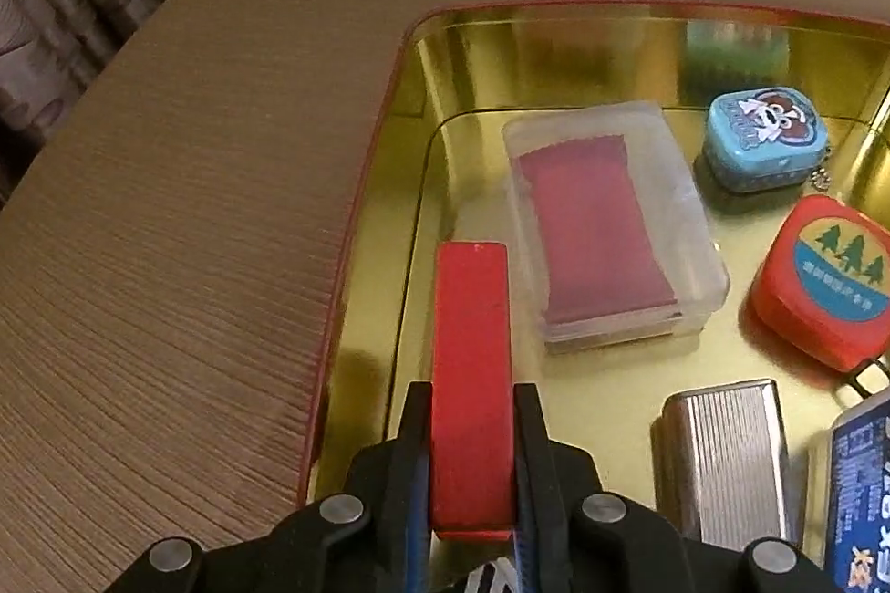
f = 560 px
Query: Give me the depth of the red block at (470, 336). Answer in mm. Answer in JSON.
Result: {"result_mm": 109}
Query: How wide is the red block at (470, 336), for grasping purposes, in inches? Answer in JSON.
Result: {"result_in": 0.6}
